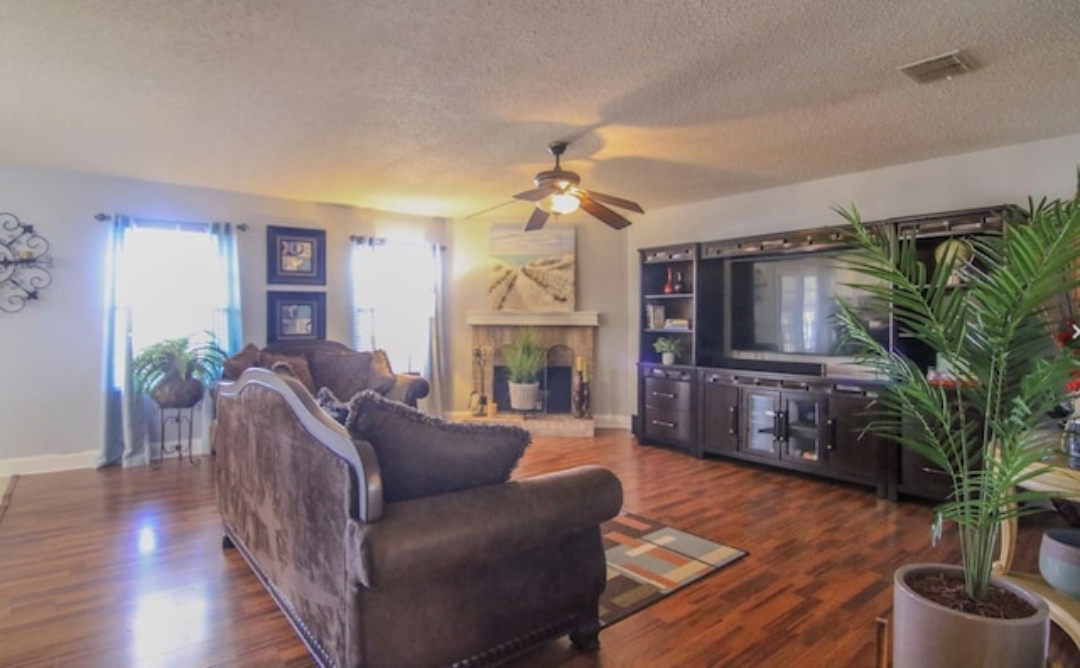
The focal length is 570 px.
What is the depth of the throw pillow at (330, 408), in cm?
206.6
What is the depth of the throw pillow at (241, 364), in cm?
471.3
